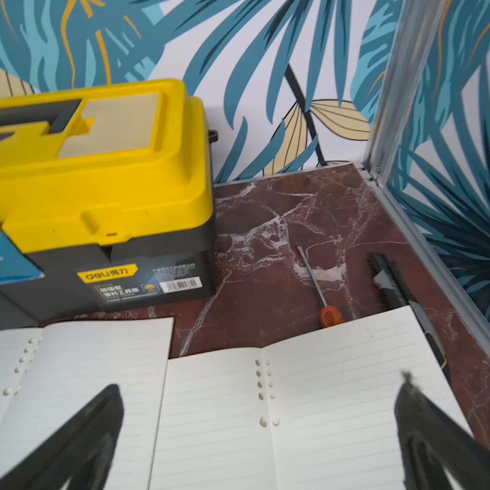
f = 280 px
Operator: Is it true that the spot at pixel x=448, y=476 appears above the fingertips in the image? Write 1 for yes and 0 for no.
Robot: 0
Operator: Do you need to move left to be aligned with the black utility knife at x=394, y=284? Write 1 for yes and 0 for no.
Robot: 0
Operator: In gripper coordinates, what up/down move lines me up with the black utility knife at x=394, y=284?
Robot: 9.3 cm down
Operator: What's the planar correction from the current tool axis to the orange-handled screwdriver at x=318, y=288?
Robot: 6.9 cm right, then 10.0 cm down
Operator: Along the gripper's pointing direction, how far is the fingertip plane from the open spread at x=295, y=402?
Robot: approx. 9.8 cm
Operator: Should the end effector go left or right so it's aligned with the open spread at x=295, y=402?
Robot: right
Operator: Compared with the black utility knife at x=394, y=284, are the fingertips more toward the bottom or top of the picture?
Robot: bottom
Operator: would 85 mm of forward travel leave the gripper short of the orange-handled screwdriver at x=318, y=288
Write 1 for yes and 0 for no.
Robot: 1
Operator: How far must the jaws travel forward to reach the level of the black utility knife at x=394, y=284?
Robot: approx. 19.9 cm
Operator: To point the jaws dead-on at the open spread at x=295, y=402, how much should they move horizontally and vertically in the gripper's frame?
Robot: 3.3 cm right, then 14.3 cm down
